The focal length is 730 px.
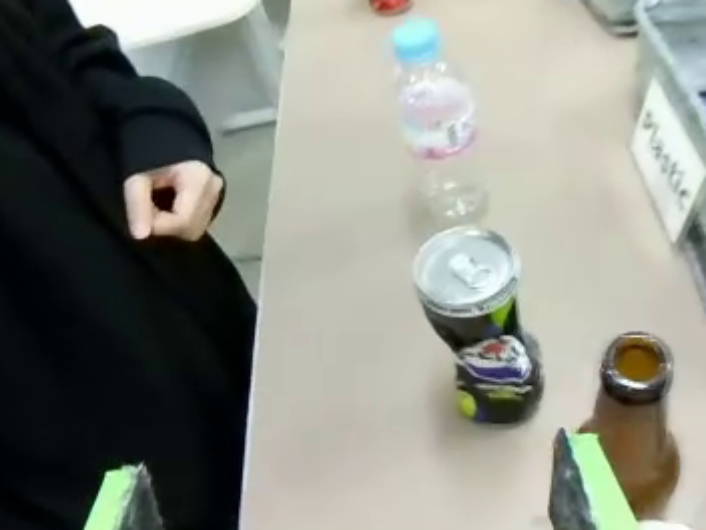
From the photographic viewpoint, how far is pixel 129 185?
505 millimetres

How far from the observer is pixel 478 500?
1.378ft

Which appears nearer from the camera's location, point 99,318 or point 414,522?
point 414,522

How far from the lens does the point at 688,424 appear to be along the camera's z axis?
0.41m

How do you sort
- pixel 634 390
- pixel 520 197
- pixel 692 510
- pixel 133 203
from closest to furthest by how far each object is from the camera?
pixel 634 390 → pixel 692 510 → pixel 133 203 → pixel 520 197

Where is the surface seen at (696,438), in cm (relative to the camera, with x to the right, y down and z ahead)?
(21.2, 10.5, 40.6)

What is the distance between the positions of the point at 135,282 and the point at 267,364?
0.11 meters

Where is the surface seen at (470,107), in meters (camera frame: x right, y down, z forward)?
(0.084, -0.112, 0.504)

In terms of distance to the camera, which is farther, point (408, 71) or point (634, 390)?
point (408, 71)

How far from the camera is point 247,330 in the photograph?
634 mm

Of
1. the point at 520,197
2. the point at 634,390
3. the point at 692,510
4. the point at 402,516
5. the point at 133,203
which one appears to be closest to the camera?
the point at 634,390

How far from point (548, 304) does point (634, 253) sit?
0.257 ft

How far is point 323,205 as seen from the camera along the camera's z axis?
24.49 inches

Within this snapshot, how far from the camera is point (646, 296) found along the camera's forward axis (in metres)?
0.48

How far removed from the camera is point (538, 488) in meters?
0.41

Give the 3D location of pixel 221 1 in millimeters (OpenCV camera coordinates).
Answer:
(-180, -367, 954)

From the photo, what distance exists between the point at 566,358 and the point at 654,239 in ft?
0.41

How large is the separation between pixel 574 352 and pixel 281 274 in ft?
0.79

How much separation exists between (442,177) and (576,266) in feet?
0.39

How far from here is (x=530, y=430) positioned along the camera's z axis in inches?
17.34

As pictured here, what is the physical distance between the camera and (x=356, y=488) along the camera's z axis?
446mm

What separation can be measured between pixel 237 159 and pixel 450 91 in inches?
69.92

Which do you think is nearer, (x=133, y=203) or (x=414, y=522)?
(x=414, y=522)
